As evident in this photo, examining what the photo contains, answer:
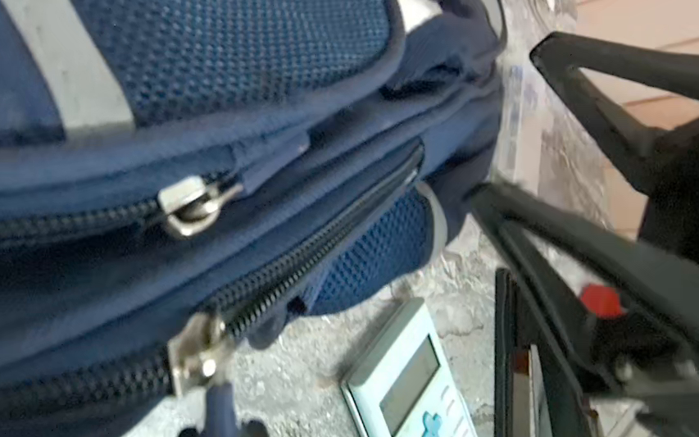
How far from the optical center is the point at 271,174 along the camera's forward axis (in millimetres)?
102

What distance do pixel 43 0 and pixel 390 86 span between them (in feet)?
0.313

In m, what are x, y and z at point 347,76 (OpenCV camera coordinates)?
(-0.001, -0.030, 0.124)

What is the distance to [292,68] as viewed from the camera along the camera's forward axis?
11.3 centimetres

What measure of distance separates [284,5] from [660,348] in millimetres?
149

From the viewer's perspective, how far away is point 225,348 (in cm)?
9.1

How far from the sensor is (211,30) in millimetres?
99

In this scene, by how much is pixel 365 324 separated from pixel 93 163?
0.920 feet

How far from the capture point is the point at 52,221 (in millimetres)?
72

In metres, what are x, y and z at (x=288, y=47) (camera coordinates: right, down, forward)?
(-0.013, -0.034, 0.116)

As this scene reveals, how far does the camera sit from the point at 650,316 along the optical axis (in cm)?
17.7

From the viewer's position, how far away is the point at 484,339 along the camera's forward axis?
449 mm

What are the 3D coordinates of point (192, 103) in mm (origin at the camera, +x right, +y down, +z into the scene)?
(-27, -18, 89)

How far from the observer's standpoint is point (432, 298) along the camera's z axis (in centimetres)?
39.7

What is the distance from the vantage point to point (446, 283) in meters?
0.411

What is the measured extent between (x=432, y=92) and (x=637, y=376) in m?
0.105

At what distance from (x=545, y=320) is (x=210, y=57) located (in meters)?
0.155
